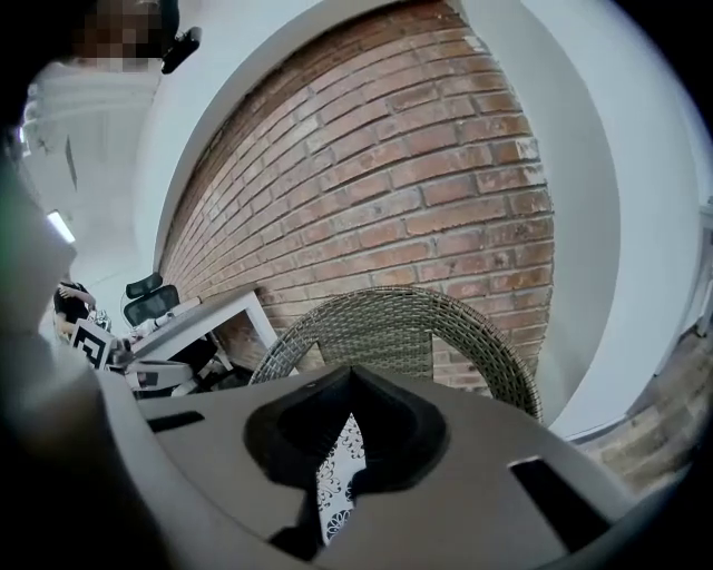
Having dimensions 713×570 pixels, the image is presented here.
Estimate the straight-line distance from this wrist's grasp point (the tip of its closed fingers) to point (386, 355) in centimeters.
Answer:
31.0

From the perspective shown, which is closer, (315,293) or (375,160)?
(375,160)

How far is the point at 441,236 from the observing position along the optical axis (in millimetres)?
360

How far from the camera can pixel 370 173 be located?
14.35 inches

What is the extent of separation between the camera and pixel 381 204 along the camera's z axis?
38.6 centimetres

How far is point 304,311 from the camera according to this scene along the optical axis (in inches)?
24.88

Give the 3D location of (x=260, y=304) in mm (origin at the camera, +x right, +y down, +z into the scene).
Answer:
(-405, 88, 675)

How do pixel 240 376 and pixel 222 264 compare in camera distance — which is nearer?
pixel 222 264

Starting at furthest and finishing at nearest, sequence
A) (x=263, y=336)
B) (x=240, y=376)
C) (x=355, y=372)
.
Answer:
(x=240, y=376)
(x=263, y=336)
(x=355, y=372)

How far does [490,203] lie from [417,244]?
0.645 feet

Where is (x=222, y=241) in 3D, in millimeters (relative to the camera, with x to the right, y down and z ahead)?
(-655, -217, 702)

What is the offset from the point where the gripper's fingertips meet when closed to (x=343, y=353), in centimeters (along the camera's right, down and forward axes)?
(-1.7, 12.5, 30.4)

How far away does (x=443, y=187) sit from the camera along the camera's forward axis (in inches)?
12.48

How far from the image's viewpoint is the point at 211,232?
72.3 cm

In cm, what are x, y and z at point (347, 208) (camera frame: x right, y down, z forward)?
(-1.6, -20.2, 42.4)

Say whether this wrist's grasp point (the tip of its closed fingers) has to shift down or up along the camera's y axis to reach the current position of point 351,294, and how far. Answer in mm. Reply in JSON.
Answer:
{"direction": "up", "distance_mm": 28}

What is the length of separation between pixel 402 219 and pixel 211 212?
91.6 cm

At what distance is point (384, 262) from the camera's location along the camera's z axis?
1.437 ft

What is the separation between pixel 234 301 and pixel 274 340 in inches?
10.45

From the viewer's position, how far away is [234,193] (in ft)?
1.83

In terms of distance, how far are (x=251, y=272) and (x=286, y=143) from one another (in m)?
0.54

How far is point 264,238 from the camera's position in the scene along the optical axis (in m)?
0.58

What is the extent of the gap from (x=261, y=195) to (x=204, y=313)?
45.9 centimetres

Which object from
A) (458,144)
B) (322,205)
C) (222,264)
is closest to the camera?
(458,144)

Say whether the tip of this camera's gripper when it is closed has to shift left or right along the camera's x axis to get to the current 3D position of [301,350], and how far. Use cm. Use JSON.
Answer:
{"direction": "left", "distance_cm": 12.6}

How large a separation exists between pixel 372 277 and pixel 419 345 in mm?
220

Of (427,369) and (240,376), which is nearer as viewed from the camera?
(427,369)
